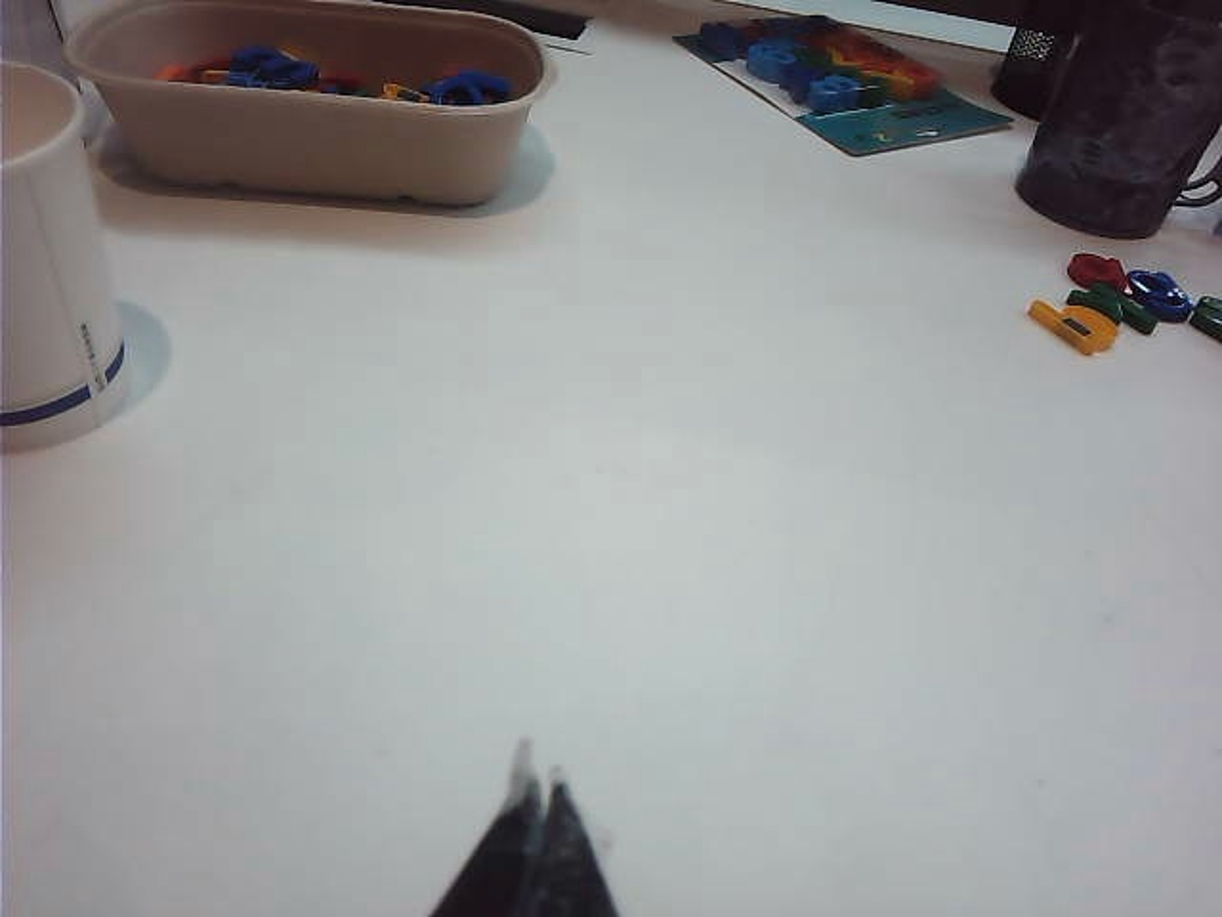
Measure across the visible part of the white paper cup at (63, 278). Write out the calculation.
Real size ≈ 9.6 cm
Endpoints: (63, 81), (63, 440)
Apparent size = 440 − 81 = 359 px
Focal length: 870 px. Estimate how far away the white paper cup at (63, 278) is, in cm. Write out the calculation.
Distance from the camera = focal length × real size ÷ apparent size = 870 × 9.6 ÷ 359 = 23.3 cm
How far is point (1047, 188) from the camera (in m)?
0.425
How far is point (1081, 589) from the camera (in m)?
0.250
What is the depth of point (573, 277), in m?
0.341
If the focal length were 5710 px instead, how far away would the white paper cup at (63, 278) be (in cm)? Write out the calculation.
Distance from the camera = focal length × real size ÷ apparent size = 5710 × 9.6 ÷ 359 = 152.7 cm
